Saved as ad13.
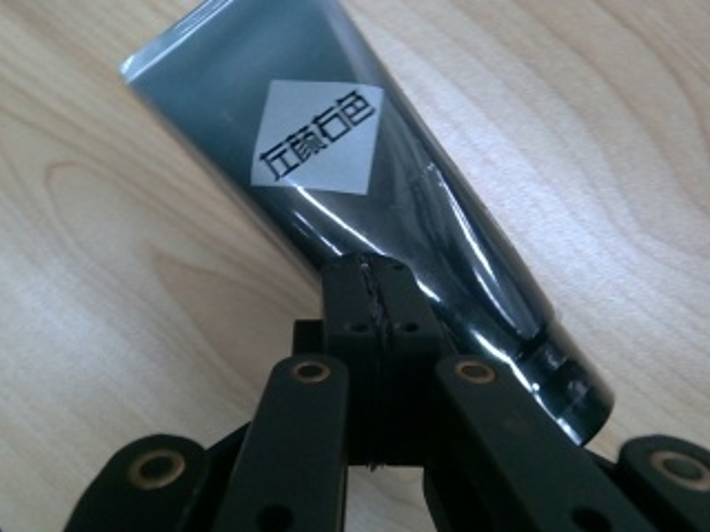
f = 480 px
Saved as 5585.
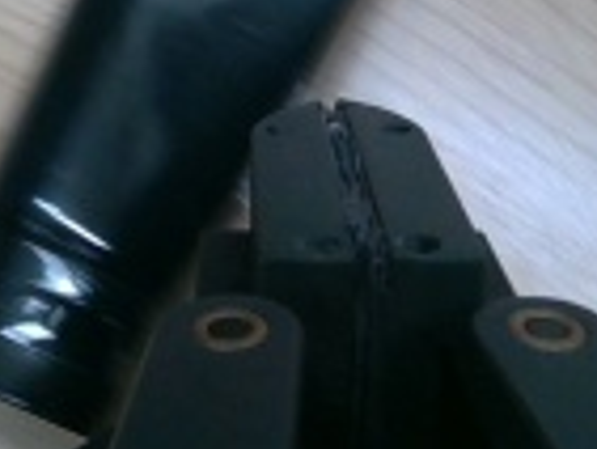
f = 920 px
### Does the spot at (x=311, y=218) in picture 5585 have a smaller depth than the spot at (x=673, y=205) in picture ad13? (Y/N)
Y.

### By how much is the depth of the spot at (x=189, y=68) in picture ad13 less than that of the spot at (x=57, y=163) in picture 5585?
3.7 centimeters.

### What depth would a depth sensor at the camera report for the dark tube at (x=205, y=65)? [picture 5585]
14.5 centimeters.

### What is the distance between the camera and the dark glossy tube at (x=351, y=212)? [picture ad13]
10.2 centimeters.

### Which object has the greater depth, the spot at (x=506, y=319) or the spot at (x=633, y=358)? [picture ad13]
The spot at (x=633, y=358).

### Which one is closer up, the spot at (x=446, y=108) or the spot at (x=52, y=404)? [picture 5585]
The spot at (x=52, y=404).

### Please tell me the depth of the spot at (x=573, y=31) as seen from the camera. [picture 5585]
17.0 centimeters.

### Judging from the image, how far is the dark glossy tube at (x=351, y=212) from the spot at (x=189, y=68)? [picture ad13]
4.7 centimeters.

